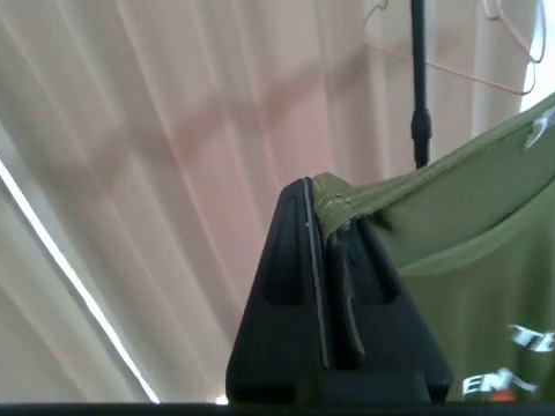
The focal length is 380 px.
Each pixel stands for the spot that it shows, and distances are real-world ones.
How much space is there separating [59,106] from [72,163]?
98 mm

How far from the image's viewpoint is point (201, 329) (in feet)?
3.04

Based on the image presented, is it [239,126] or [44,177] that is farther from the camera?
[239,126]

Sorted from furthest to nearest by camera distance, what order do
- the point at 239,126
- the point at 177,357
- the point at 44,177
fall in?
the point at 177,357 → the point at 239,126 → the point at 44,177

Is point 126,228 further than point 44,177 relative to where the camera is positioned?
Yes

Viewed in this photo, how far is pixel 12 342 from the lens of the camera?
739 millimetres

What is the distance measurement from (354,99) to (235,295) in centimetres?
57.2

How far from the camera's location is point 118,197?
722 mm

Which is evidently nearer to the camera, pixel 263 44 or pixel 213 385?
pixel 263 44

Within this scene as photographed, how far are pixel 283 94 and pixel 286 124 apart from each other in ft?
0.22

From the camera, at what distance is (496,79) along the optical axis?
43.22 inches

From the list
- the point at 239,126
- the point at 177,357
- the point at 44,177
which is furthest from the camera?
the point at 177,357

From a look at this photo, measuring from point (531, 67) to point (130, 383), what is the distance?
141.0 cm

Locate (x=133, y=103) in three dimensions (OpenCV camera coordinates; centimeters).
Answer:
(-25.4, -18.5, 66.5)

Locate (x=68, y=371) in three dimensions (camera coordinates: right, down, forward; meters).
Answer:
(-0.466, 0.365, 0.841)

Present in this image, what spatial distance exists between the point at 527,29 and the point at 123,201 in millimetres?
1175

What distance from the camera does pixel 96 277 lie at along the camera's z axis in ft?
2.42

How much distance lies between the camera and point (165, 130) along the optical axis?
0.74 metres

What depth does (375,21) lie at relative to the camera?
0.83 metres

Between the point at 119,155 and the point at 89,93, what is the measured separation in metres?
0.11

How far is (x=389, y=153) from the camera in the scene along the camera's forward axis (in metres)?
1.01

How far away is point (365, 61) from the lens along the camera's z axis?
85.6 centimetres

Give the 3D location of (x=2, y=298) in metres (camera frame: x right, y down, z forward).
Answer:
(-0.520, 0.172, 0.716)
